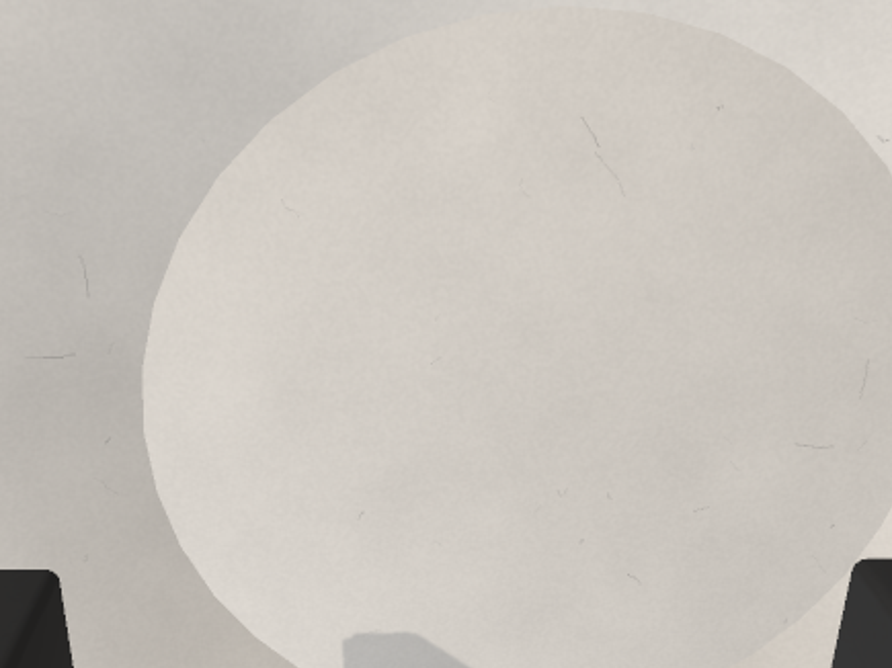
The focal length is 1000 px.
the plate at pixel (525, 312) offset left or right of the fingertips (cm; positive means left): -1.2
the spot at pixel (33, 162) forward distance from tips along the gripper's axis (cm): 2.5
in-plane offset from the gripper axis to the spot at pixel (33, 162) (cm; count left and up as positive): (5.3, 5.5)
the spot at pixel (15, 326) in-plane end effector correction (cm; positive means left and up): (5.9, 3.2)
